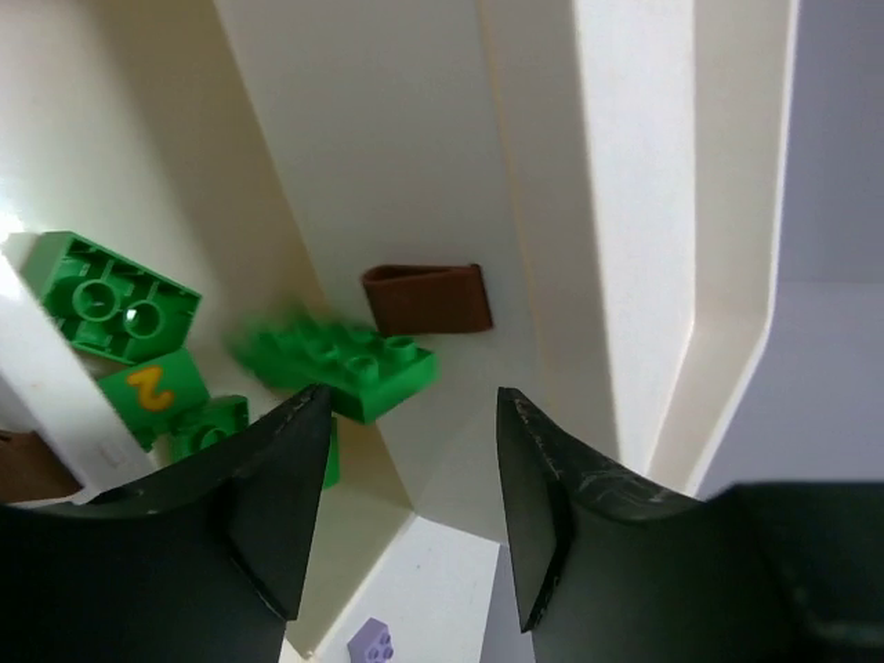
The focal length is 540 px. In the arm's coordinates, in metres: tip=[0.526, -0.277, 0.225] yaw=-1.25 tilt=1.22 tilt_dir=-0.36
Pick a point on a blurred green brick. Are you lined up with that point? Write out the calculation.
Blurred green brick: pixel (339, 362)
Where the gripper would land if lowered straight down: (388, 395)
Error right in the image ≈ 0.001 m
Error up in the image ≈ 0.008 m
Image right, in the arm's axes = (cos(yaw), sin(yaw)) = (cos(-1.25), sin(-1.25)) = (0.315, -0.949)
Image up, in the arm's axes = (-sin(yaw), cos(yaw)) = (0.949, 0.315)
Move = error right * image right + error up * image up = 0.001 * (0.315, -0.949) + 0.008 * (0.949, 0.315) = (0.008, 0.002) m
New position = tip + move = (0.526, -0.277) + (0.008, 0.002) = (0.534, -0.275) m
Length of the move = sqrt(0.008^2 + 0.002^2) = 0.008 m
Lined up (within 0.02 m)? 0.008 < 0.02, so yes
